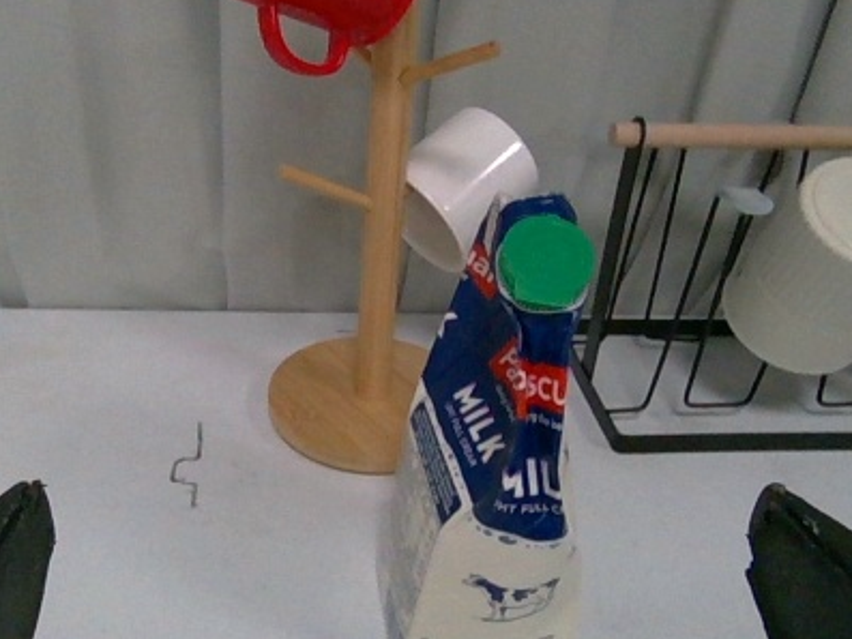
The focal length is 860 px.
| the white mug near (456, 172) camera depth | 18.2 inches |
